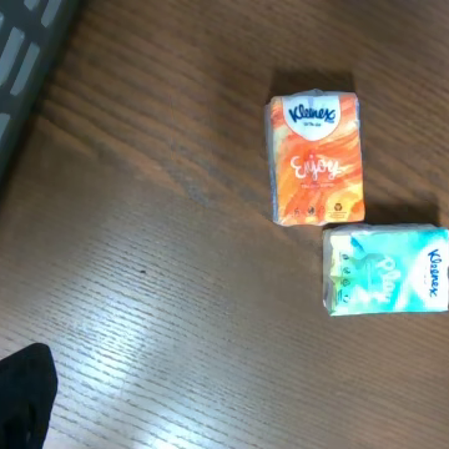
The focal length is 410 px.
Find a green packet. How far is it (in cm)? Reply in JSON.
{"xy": [386, 261], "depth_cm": 23.7}
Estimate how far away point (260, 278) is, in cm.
26.4
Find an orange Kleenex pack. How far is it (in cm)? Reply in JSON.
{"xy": [311, 117], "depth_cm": 22.9}
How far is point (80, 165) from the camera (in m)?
0.25
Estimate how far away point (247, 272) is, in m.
0.26
